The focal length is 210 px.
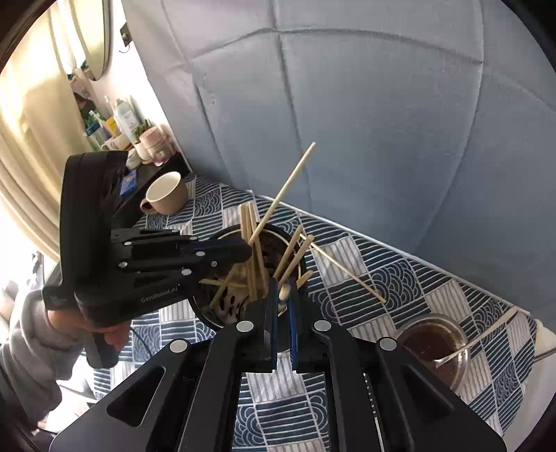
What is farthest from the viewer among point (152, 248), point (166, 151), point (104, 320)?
point (166, 151)

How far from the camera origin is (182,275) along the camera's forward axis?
0.124 meters

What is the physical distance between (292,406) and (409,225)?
0.298 m

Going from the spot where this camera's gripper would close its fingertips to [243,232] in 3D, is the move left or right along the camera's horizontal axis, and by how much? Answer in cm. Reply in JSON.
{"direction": "left", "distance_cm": 3.2}

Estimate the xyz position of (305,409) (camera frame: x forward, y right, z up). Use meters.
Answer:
(0.209, 0.036, -0.236)

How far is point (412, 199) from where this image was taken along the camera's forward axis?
22.7 centimetres

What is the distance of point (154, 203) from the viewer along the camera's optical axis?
415 millimetres

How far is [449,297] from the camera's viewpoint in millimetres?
251

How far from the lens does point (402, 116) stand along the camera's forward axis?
16.0 centimetres

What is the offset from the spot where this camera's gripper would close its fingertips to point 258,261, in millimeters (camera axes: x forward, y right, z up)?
(72, -20, 9)

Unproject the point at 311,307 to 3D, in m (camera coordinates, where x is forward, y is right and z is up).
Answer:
(0.095, 0.016, -0.036)

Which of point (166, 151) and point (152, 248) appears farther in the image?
point (166, 151)

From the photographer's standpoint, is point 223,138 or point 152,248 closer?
point 152,248

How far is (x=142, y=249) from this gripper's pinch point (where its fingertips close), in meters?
0.116

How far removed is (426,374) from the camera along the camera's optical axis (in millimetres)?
47

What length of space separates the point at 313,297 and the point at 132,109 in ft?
2.292

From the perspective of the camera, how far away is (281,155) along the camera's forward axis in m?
0.313

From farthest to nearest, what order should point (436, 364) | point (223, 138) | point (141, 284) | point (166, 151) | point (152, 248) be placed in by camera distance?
point (166, 151) → point (223, 138) → point (436, 364) → point (152, 248) → point (141, 284)

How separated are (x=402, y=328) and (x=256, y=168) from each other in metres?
0.347

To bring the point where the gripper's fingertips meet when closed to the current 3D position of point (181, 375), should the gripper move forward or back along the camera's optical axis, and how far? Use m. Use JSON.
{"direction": "back", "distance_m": 0.075}

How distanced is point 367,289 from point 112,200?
1.077ft

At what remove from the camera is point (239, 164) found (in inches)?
15.80

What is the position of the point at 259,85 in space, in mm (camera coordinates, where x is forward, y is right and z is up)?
(227, -23, 188)

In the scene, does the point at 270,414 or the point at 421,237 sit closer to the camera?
the point at 270,414

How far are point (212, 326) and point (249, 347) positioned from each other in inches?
3.73

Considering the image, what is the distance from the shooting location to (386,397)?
0.153ft

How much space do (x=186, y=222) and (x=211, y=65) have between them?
325 mm
